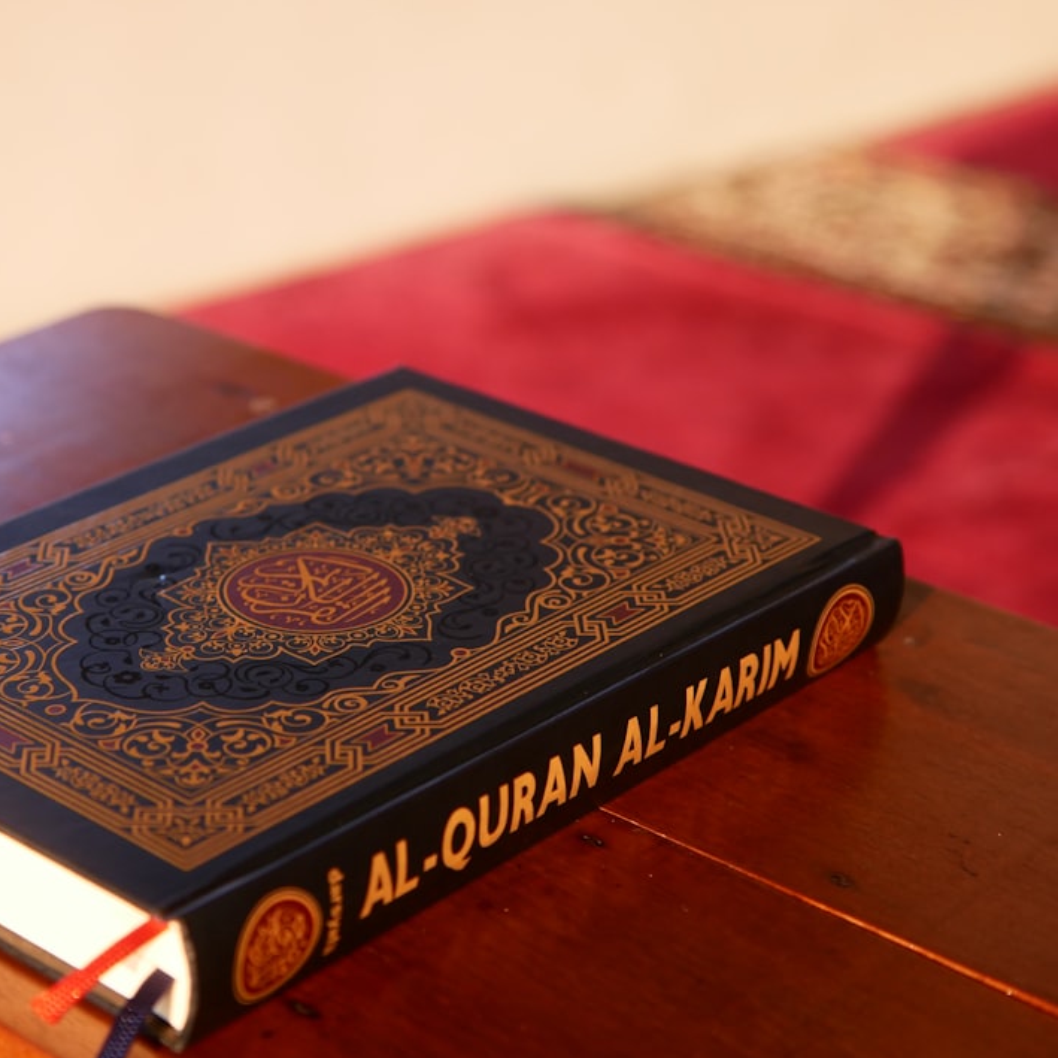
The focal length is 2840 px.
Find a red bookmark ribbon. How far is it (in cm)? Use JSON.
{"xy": [91, 973], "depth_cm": 61.5}
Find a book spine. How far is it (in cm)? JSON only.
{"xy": [529, 790], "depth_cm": 67.3}
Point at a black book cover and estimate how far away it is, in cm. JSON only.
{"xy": [326, 657], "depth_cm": 69.4}
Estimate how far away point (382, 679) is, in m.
0.683
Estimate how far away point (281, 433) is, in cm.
83.1
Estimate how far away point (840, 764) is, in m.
0.730
